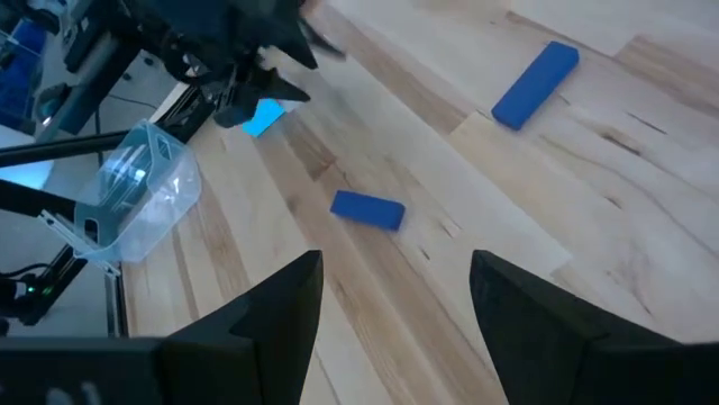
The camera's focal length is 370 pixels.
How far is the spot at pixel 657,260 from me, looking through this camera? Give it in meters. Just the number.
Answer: 0.226
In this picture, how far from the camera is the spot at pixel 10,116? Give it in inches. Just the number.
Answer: 126.2
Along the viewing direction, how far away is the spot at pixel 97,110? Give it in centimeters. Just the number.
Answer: 93.8
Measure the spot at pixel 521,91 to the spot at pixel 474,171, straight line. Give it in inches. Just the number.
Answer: 3.0
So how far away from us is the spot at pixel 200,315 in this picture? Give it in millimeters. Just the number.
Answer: 450
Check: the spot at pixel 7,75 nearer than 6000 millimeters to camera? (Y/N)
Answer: Y
